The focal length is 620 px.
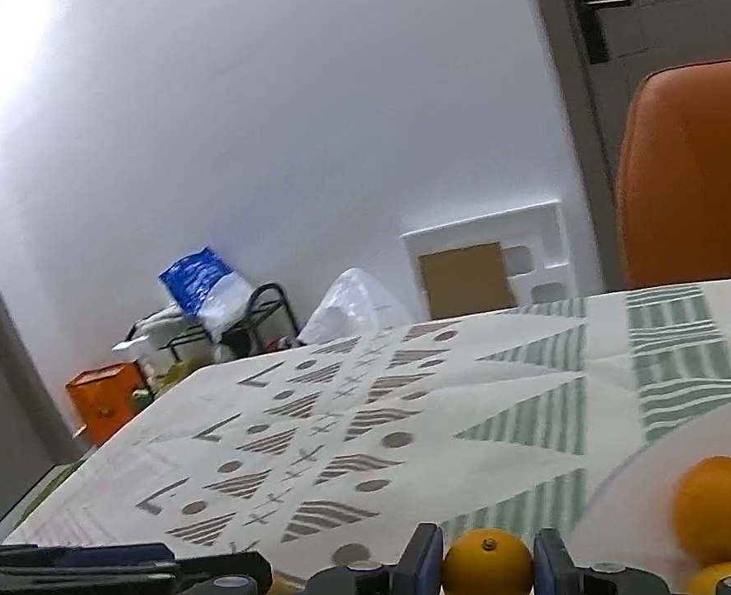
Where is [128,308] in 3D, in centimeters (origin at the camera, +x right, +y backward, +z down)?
(-95.4, -235.4, 1.5)

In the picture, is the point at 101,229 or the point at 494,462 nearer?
the point at 494,462

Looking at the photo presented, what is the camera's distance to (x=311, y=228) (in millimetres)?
1915

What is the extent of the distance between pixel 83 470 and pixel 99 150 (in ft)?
6.32

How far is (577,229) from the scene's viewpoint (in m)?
1.59

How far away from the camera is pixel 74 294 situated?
245.9 centimetres

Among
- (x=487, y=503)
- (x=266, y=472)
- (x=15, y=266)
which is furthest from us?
(x=15, y=266)

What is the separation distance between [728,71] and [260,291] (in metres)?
1.57

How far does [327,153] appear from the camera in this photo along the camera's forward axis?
5.910 feet

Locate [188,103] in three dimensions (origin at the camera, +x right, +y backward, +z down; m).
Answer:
(-0.597, -1.915, -0.644)

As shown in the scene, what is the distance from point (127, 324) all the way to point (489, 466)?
2.34 m

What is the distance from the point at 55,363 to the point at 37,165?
91.7 centimetres

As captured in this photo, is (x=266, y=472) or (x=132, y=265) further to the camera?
(x=132, y=265)

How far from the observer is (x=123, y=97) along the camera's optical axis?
2.00 meters

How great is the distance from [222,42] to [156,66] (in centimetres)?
28.0

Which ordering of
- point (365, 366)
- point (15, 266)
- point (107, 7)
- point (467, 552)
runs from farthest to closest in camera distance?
point (15, 266), point (107, 7), point (365, 366), point (467, 552)

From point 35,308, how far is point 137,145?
1.06 m

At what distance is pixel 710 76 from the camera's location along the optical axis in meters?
0.59

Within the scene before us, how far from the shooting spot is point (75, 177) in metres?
2.22

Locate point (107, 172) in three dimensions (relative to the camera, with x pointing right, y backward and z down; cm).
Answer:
(-97.6, -215.0, -48.6)

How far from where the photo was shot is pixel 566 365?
35.7 cm

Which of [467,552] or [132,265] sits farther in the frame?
[132,265]

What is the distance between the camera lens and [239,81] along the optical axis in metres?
1.82
